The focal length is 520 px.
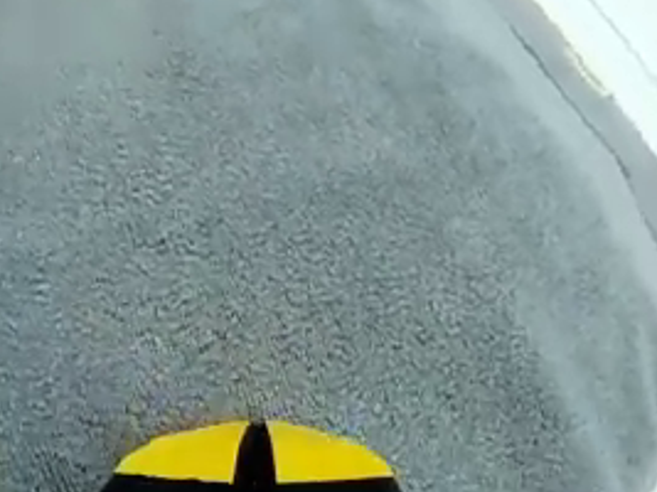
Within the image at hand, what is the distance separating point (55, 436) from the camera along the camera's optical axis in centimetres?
10.3

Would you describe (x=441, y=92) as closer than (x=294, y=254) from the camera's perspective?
No

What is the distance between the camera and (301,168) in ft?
0.535

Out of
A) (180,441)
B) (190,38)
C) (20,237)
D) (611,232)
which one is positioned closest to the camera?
(180,441)

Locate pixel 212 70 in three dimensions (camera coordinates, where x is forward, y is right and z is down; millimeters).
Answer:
(167, -38, -60)

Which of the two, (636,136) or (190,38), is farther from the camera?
(636,136)

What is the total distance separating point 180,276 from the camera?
13.2cm

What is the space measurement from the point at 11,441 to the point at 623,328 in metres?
0.224

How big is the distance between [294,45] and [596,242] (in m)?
0.157

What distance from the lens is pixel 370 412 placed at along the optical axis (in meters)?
0.137

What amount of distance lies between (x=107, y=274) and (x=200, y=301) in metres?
0.025

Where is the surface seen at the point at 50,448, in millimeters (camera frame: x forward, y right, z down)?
(101, -61, 49)

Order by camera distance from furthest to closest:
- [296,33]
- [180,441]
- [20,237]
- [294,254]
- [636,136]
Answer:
[636,136], [296,33], [294,254], [20,237], [180,441]

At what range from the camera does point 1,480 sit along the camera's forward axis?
0.093 m

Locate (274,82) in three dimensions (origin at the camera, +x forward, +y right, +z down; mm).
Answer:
(175, -18, -57)

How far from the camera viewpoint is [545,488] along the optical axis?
0.489 feet

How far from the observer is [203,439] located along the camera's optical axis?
9.9 cm

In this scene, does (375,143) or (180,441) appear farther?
(375,143)

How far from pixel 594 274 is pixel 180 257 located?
17.0cm

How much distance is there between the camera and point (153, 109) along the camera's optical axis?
0.494ft

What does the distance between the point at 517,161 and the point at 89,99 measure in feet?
0.560

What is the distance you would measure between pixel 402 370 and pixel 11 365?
104 millimetres

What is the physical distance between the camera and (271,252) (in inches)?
5.75
